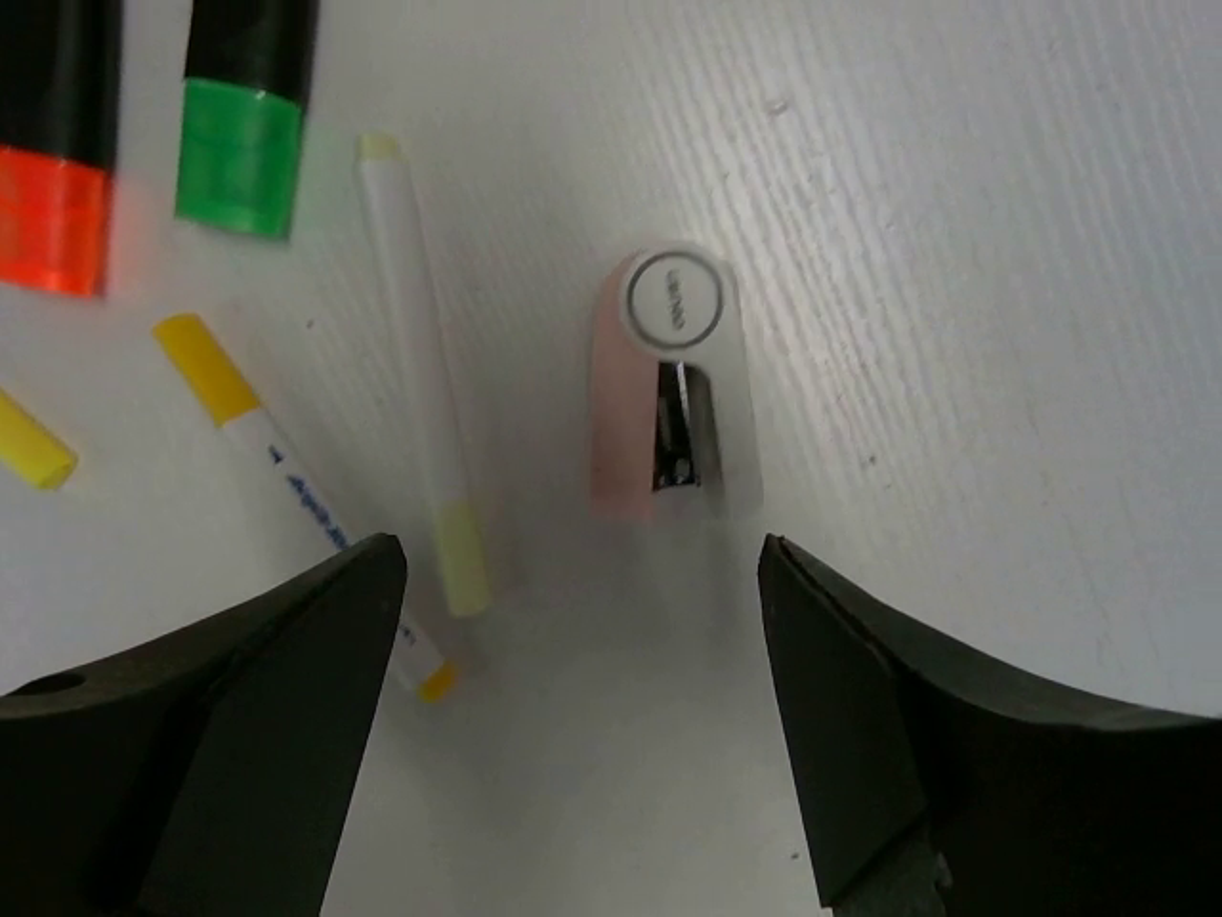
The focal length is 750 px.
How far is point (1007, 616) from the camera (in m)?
0.199
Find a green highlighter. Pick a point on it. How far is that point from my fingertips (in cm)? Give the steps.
Where the fingertips would meet: at (579, 553), depth ≈ 14.9 cm
Green highlighter: at (252, 46), depth ≈ 16.9 cm
Ahead = object depth − fingertip depth = 16.9 − 14.9 = 2.0 cm
Right of the fingertips ≈ -7.6 cm
Down from the fingertips ≈ -11.3 cm
Distance = √(ahead² + right² + down²) = √(2.0² + (-7.6)² + (-11.3)²) = 13.8 cm
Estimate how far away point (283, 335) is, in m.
0.197
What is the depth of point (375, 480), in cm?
20.3
